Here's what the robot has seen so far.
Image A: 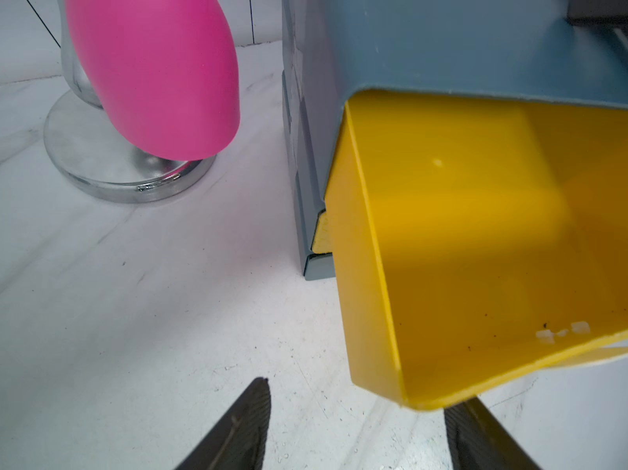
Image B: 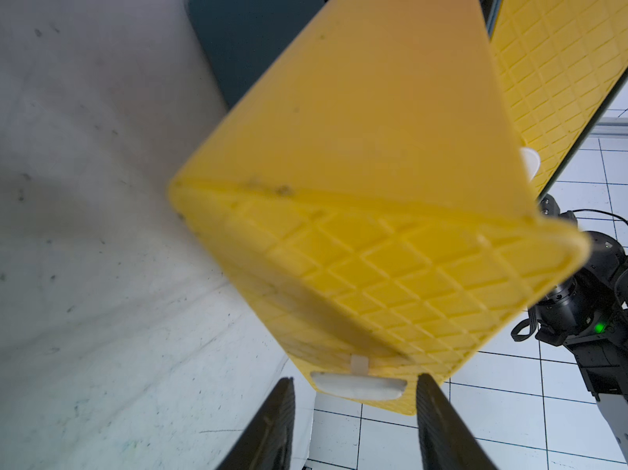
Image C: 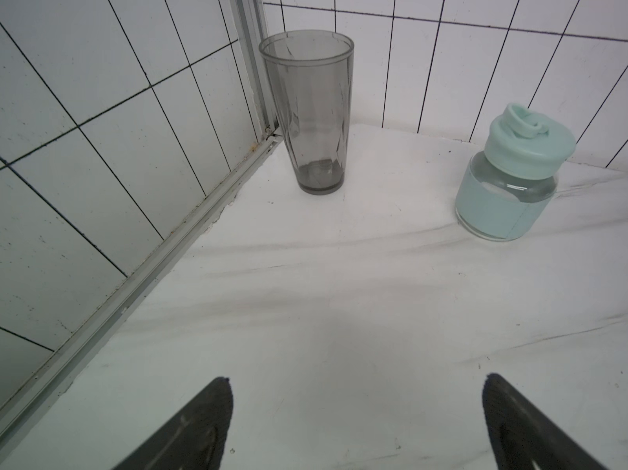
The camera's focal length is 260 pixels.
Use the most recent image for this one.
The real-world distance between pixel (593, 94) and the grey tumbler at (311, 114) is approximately 34.8 centimeters.
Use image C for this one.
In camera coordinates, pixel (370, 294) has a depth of 22.1 centimeters.
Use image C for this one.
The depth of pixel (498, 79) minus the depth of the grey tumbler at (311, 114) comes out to 6.7 centimeters.
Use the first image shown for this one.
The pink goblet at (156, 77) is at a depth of 14.2 centimeters.
